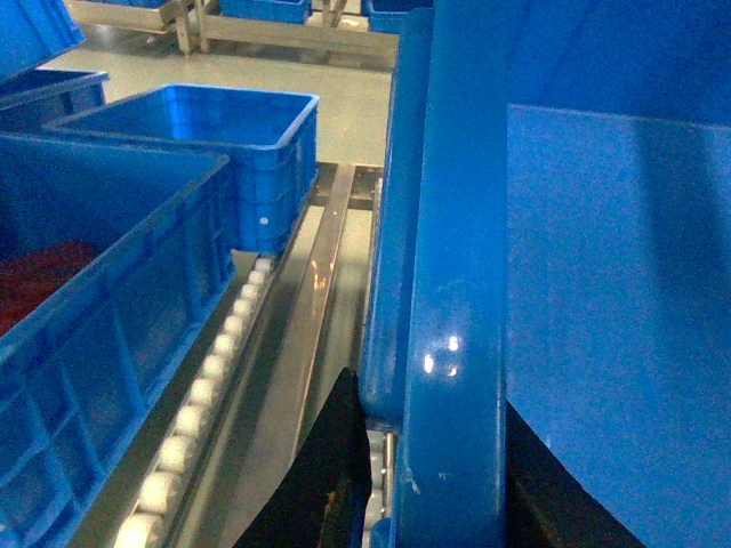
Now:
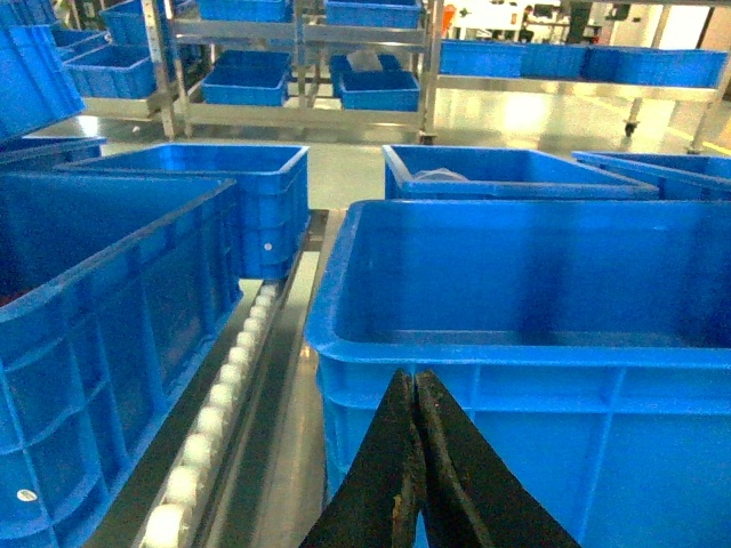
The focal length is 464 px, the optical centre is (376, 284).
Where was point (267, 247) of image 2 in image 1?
[264, 221]
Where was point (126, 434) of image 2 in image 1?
[100, 446]
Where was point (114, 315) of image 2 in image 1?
[82, 344]
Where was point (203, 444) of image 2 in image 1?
[178, 449]
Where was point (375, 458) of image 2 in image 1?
on the gripper
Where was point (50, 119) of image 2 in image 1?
[47, 56]
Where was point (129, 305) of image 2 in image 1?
[100, 328]
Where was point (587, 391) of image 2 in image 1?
hidden
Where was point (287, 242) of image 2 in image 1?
[284, 214]
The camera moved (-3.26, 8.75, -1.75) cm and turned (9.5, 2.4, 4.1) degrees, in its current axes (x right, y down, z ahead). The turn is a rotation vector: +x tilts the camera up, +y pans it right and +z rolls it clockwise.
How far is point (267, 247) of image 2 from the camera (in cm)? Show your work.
In image 1: (264, 221)
Lens distortion: small
Corrected for the turn = (264, 221) rotated by (-9.5, -2.4, -4.1) degrees = (243, 307)
Parallax in y = 307 - 247 = 60 px
Pixels from centre = 307 - 284 = 23 px
Depth = (focal length * move down - pixels from centre * move ahead) / parallax = (464 * 8.75 - 23 * (-1.75)) / 60 = (4060 - (-40.25)) / 60 = 4100.25 / 60 = 68.3 cm
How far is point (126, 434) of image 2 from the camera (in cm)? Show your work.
In image 1: (100, 446)
Lens distortion: small
Corrected for the turn = (100, 446) rotated by (-9.5, -2.4, -4.1) degrees = (65, 568)
Parallax in y = 568 - 434 = 134 px
Pixels from centre = 568 - 284 = 284 px
Depth = (focal length * move down - pixels from centre * move ahead) / parallax = (464 * 8.75 - 284 * (-1.75)) / 134 = (4060 - (-497)) / 134 = 4557 / 134 = 34.0 cm
